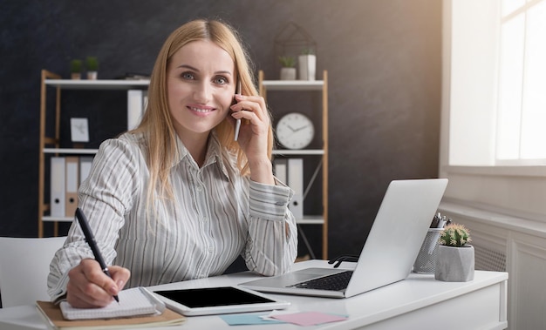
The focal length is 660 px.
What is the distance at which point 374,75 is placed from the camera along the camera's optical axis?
14.1 ft

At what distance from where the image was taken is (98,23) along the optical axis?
14.1 ft

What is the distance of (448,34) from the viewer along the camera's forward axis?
13.3 ft

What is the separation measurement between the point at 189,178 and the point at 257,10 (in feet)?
8.76

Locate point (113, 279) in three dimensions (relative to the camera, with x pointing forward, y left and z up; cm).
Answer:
(125, 30, -22)

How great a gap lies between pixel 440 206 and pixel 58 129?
2.43 m

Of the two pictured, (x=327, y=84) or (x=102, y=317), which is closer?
(x=102, y=317)

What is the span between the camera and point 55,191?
3996mm

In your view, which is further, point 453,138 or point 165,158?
point 453,138

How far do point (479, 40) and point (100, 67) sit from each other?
2.36 m

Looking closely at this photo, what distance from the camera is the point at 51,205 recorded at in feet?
13.2

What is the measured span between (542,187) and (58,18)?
10.4ft

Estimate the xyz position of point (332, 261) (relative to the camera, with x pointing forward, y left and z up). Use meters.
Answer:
(1.94, -0.18, -0.28)

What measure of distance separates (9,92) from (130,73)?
0.87 m

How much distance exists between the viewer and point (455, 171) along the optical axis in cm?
383

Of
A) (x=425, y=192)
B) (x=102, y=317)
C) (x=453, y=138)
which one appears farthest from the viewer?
(x=453, y=138)

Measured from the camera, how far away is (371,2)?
4309 mm

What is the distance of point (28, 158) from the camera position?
14.0 ft

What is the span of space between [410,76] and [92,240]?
3.36 metres

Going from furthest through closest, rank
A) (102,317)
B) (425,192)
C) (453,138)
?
1. (453,138)
2. (425,192)
3. (102,317)

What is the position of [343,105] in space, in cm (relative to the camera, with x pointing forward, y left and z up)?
(430, -46, 39)

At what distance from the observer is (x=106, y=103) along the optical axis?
4285 mm

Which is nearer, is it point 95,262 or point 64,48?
point 95,262
